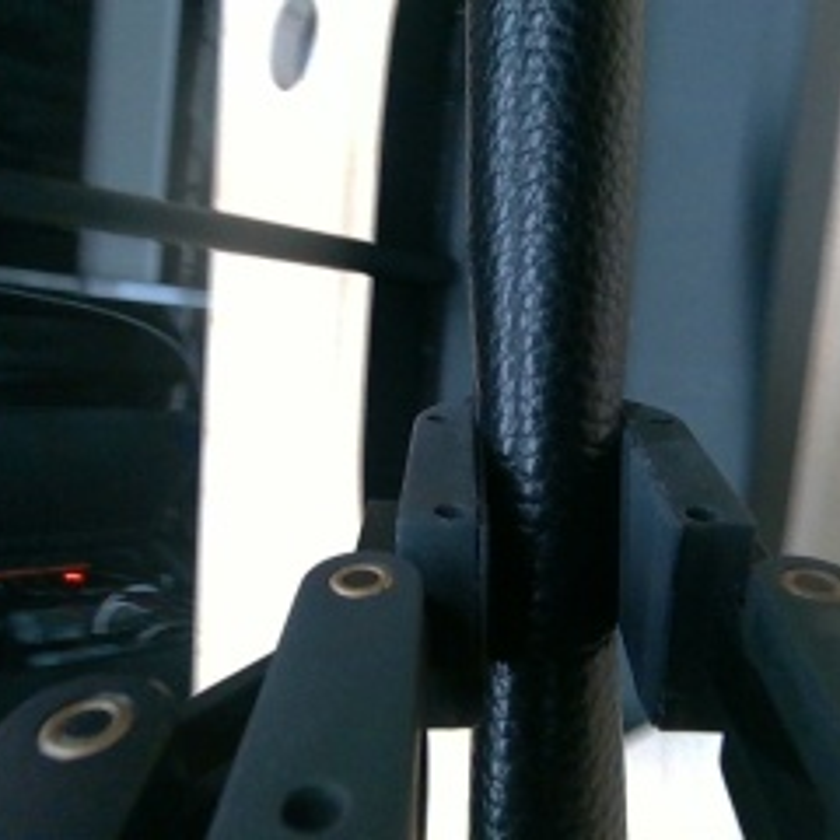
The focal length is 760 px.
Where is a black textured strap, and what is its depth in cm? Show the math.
Pixel: (554, 47)
Edges: (477, 418), (617, 418)
Apparent size = 617 - 477 = 140 px
Physical size ≈ 1.7 cm
Distance = focal length · physical size / apparent size = 760 · 1.7 / 140 = 9.2 cm
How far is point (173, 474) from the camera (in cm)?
168.4
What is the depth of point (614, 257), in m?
0.092
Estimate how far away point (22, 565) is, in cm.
159.9
